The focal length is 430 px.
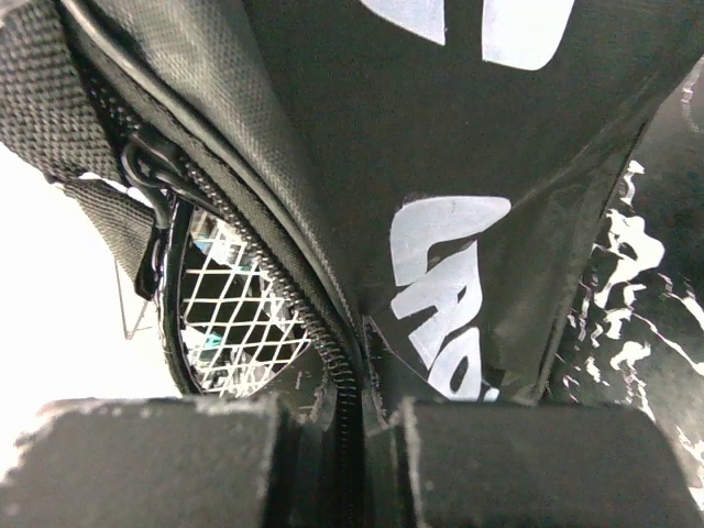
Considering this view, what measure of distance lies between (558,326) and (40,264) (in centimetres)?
86.8

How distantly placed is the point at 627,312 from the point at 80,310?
879mm

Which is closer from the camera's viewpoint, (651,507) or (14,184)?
(651,507)

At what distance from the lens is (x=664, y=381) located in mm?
235

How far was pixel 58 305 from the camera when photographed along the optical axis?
0.785 m

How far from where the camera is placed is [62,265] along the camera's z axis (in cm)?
79.5

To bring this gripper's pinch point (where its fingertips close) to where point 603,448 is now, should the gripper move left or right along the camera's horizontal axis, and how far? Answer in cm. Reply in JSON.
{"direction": "right", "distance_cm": 2.0}

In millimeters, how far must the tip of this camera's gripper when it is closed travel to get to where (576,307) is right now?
188

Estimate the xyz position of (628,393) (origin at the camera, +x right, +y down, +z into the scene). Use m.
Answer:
(0.159, 0.073, 0.248)

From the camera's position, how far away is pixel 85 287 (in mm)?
815

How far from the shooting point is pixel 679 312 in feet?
0.756

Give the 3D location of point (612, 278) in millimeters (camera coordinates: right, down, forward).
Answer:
(154, 6, 257)

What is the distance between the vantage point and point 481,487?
0.033 meters

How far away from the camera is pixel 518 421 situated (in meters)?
0.033

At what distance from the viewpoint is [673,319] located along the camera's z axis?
232mm

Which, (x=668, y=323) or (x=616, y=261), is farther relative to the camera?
(x=616, y=261)

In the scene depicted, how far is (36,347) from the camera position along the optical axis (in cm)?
75.8

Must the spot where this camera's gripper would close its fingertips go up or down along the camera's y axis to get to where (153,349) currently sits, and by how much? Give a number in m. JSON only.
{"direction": "down", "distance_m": 0.146}

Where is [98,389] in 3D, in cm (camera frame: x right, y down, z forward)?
(-48.9, 23.0, 80.9)

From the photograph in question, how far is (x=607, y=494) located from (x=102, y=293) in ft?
3.123

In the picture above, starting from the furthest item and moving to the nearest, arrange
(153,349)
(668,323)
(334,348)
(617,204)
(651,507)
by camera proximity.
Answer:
(153,349)
(617,204)
(668,323)
(334,348)
(651,507)

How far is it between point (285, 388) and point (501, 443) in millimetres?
57

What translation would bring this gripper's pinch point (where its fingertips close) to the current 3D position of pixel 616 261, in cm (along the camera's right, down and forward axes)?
(15.7, -2.4, 10.5)

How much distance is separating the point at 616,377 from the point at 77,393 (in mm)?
874

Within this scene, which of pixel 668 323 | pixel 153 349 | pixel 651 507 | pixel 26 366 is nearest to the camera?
pixel 651 507

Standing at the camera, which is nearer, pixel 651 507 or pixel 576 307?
pixel 651 507
